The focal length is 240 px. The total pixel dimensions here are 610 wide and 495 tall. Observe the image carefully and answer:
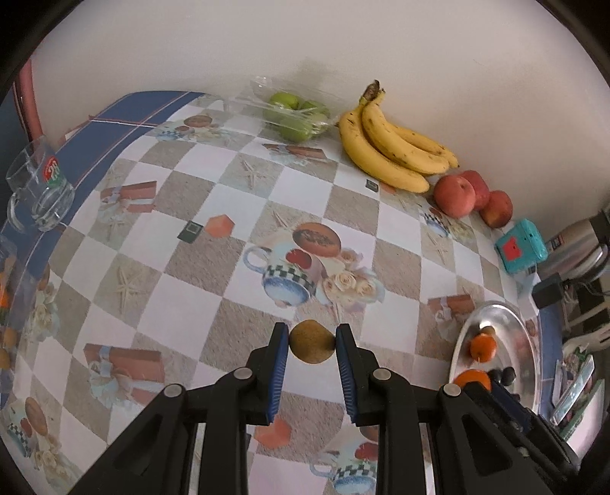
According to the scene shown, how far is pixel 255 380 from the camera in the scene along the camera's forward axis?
2.92 inches

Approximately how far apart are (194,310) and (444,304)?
0.889ft

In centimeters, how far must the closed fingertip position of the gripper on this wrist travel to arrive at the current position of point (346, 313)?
9.4

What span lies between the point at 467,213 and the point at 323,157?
0.245 meters

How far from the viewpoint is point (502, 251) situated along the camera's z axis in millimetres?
328

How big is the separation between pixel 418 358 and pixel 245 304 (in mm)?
181

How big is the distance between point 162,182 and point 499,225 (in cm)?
56.9

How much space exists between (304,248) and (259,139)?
0.194 metres

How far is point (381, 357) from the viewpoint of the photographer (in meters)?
0.204

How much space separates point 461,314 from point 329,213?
0.693 ft

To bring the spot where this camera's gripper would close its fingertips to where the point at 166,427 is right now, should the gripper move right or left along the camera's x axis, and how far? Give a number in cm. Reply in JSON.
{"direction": "left", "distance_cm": 4.2}

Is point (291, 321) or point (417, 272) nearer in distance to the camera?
point (291, 321)

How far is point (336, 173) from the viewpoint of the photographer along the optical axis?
29.9 cm

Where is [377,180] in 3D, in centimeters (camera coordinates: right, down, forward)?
(10.1, -13.1, 32.2)

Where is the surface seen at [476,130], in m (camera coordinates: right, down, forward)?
(0.319, -0.262, 0.303)

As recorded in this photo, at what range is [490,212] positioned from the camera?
0.347 m

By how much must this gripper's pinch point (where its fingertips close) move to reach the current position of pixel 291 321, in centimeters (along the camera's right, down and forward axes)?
(-1.5, 1.2, 7.2)

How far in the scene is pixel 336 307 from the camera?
0.712ft

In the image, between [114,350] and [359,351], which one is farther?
[114,350]

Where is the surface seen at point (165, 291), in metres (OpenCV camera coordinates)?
(-0.131, 0.022, 0.183)

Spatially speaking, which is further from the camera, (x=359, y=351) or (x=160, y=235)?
(x=160, y=235)

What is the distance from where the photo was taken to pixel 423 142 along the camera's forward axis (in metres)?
0.303

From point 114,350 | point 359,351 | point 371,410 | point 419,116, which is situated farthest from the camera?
point 419,116

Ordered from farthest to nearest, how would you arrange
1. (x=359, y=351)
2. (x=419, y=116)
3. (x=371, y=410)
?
(x=419, y=116) > (x=359, y=351) > (x=371, y=410)

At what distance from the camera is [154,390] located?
0.143m

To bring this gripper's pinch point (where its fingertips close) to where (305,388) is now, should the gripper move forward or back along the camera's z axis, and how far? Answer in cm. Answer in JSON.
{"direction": "forward", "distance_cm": 4.7}

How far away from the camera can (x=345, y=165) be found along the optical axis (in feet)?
1.041
